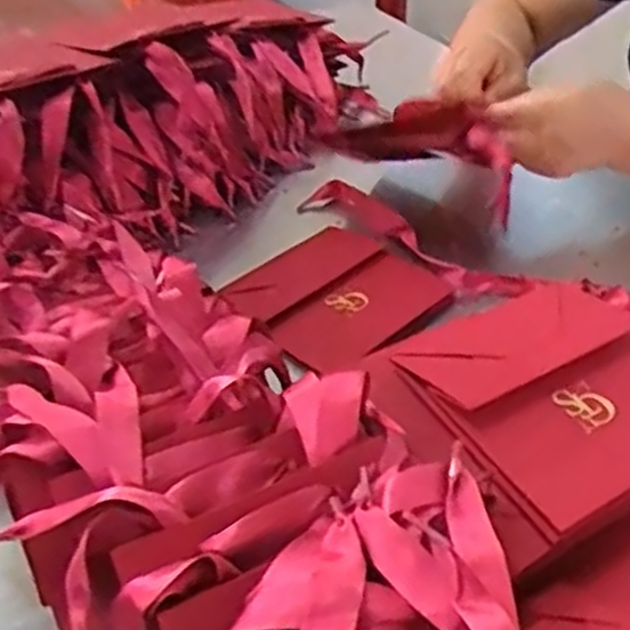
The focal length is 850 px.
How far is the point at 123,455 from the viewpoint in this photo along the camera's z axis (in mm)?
413

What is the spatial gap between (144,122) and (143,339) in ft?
1.033

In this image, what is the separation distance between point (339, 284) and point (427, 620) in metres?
0.340

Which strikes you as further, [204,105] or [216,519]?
[204,105]

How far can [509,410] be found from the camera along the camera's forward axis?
0.467 metres

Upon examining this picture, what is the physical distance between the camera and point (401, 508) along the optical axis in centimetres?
37.9

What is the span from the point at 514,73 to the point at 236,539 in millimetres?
530

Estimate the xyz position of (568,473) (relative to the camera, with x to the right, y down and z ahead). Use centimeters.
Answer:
(13.6, 8.4, 45.3)

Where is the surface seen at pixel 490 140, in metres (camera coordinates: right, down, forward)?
(0.138, -0.137, 0.664)

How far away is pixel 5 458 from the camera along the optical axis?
429 mm

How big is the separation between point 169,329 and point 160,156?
34.5 cm

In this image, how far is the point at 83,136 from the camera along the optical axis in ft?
2.336

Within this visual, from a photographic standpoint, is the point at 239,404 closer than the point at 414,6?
Yes

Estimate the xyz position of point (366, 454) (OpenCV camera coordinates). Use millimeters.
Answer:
(25, 68, 415)

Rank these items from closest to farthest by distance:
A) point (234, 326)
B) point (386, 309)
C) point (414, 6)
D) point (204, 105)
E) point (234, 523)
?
1. point (234, 523)
2. point (234, 326)
3. point (386, 309)
4. point (204, 105)
5. point (414, 6)

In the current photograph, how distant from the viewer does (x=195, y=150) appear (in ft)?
2.522

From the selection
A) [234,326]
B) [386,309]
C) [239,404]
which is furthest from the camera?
[386,309]

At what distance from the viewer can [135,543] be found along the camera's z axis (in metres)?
0.378

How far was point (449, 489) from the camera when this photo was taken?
39.1 centimetres

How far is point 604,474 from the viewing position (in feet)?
1.476

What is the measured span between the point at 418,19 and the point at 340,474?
193.8 cm

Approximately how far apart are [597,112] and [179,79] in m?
0.353

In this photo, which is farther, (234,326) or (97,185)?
(97,185)
